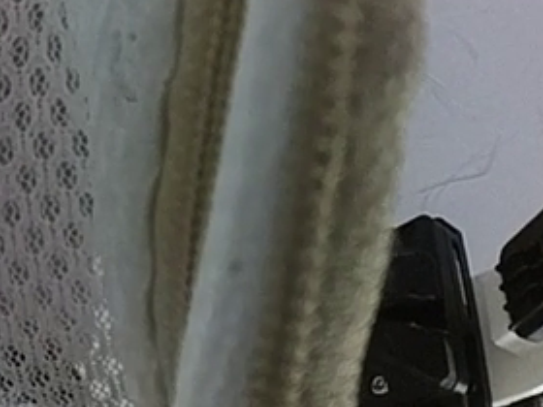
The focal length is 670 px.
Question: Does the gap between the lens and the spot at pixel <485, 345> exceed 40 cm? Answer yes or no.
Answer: no

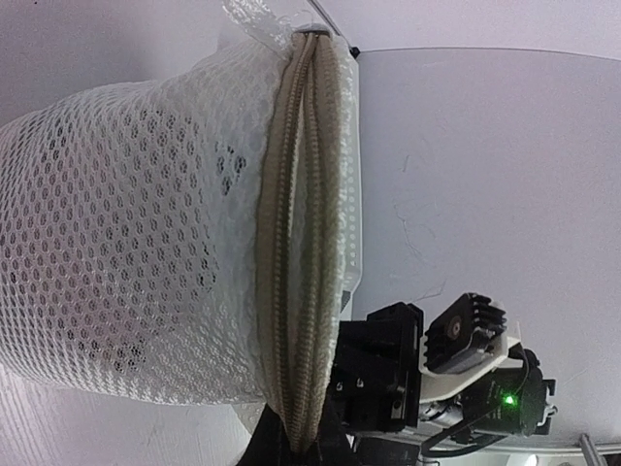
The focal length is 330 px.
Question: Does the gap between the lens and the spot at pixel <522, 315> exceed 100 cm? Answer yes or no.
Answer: no

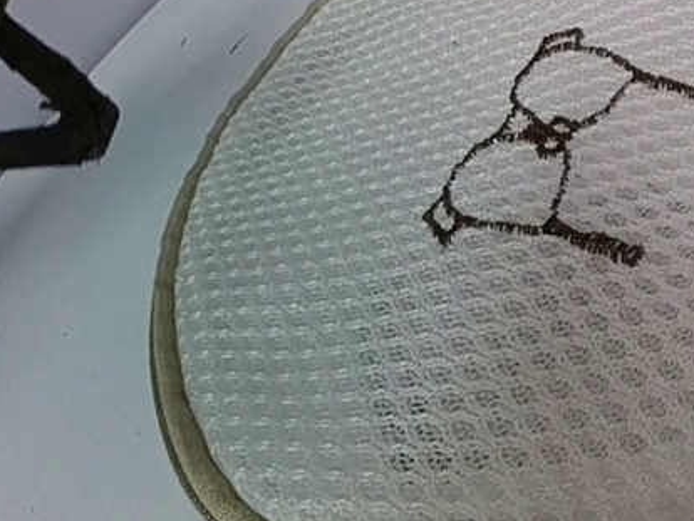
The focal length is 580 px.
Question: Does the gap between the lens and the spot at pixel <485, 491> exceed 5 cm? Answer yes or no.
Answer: yes

